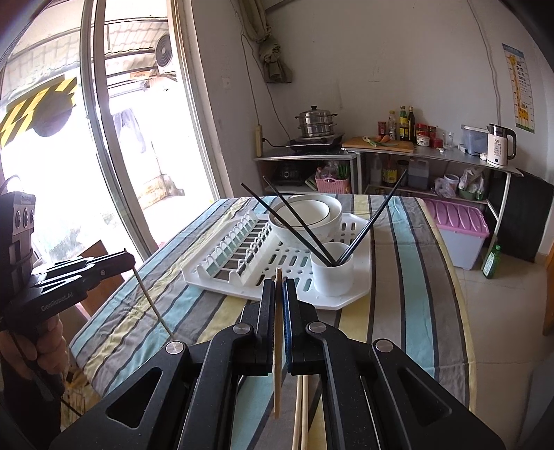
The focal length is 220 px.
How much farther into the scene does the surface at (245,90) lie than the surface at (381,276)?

0.97 meters

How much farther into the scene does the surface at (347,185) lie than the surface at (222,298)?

0.92 meters

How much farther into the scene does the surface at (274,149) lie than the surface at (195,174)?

0.23 meters

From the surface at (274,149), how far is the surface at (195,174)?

0.65 meters

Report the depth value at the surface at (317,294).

0.33 meters

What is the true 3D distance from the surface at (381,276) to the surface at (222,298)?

0.29 meters

